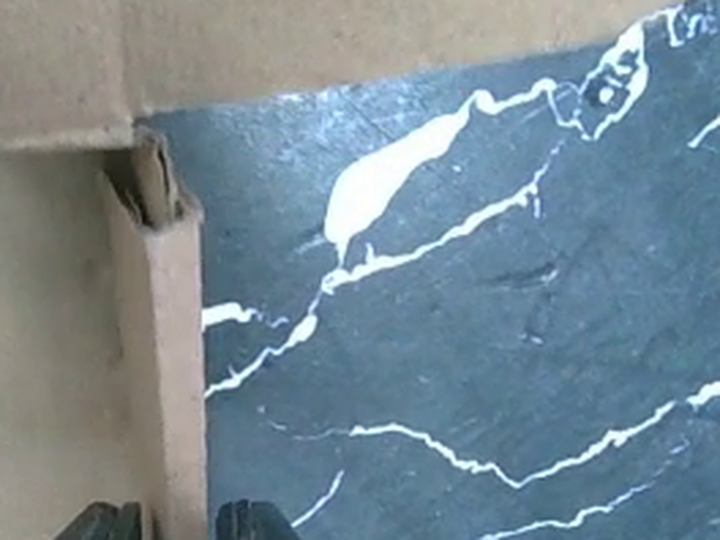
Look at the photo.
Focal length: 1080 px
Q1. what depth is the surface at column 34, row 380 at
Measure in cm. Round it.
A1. Roughly 15 cm.

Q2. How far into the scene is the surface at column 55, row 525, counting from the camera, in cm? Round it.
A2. It's 15 cm away.

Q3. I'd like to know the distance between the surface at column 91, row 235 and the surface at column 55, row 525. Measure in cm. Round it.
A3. I get 5 cm.

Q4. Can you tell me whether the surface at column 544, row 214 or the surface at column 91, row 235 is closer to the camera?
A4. The surface at column 91, row 235 is the nearer one.

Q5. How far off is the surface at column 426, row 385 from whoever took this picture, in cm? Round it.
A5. Close to 18 cm.

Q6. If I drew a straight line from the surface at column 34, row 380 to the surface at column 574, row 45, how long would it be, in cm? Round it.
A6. Estimated: 9 cm.

